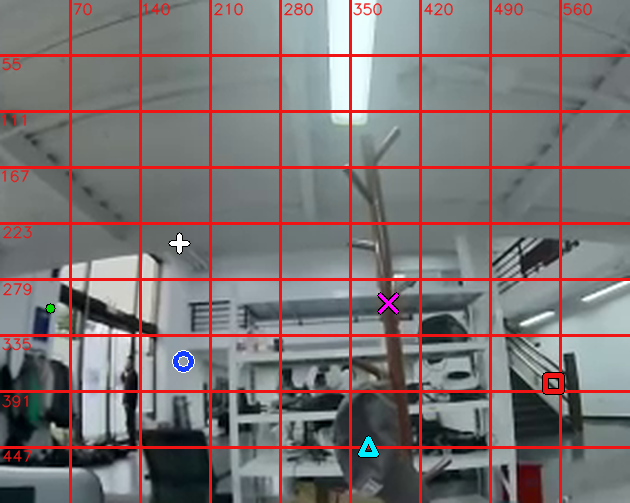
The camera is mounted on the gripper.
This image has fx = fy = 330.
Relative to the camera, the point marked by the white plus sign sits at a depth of 10.4 ft.
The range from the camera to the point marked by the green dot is 13.4 ft.
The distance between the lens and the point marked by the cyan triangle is 1.6 ft.
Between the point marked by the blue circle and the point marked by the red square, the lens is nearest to the point marked by the red square.
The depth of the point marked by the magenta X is 2.1 ft.
